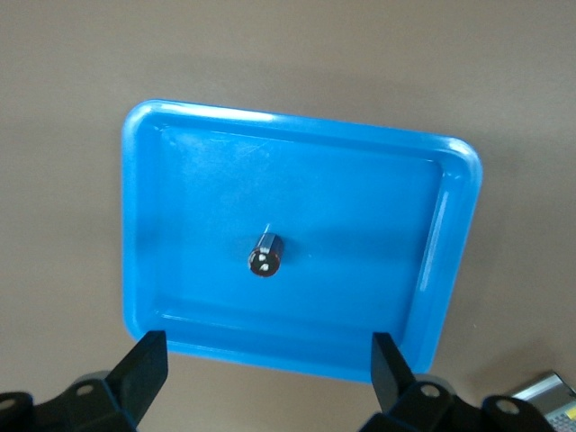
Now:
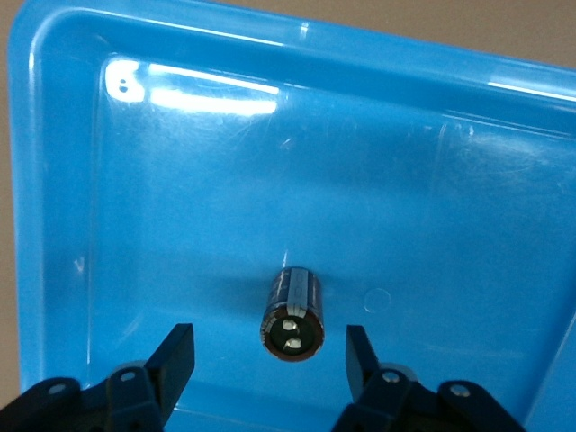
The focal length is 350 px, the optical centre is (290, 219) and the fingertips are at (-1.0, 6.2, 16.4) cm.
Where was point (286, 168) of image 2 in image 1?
[261, 181]
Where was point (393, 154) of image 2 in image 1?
[321, 170]
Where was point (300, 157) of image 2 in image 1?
[268, 174]
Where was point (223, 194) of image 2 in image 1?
[227, 196]
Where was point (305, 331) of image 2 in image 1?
[270, 260]
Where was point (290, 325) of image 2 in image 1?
[262, 257]
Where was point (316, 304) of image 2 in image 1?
[276, 248]
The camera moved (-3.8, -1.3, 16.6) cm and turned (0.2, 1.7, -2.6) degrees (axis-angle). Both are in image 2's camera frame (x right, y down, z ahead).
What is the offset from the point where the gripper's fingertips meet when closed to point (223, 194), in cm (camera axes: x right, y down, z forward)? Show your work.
Same point in image 1: (227, 196)
Lens distortion: small
Corrected for the turn = (227, 196) rotated by (-0.2, -1.7, 2.6) degrees = (217, 194)
Shift in x = 217 - 223 = -6 px, too small to triangulate
Depth by eye ≈ 19.5 cm
Right of the camera = (x - centre x) × depth / focal length = (223 - 290) × 19.5 / 350 = -3.7 cm
Down from the camera = (y - centre y) × depth / focal length = (194 - 219) × 19.5 / 350 = -1.4 cm
Offset = (right, down, depth) - fingertips = (-3.7, -1.4, 19.5) - (-1.0, 6.2, 16.4) = (-2.7, -7.6, 3.1) cm
Would closing now pinch that exact spot? no
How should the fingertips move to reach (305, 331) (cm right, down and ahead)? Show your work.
Same point in image 1: (270, 260)
Lens distortion: small
Corrected for the turn = (270, 260) rotated by (-0.2, -1.7, 2.6) degrees = (258, 260)
Shift in y = 260 - 331 = -71 px
Pixels from centre = 260 - 219 = 41 px
Depth = (focal length × move down - pixels from centre × move ahead) / shift = (350 × (-1.3) - 41 × 16.6) / (-71) = (-455 - 680.6) / (-71) = -1135.6 / (-71) = 16.0 cm
Right of the camera = (x - centre x) × depth / focal length = (305 - 290) × 16.0 / 350 = 0.7 cm
Down from the camera = (y - centre y) × depth / focal length = (331 - 219) × 16.0 / 350 = 5.1 cm
Offset = (right, down, depth) - fingertips = (0.7, 5.1, 16.0) - (-1.0, 6.2, 16.4) = (1.7, -1.1, -0.4) cm
Would closing now pinch that exact spot? maybe
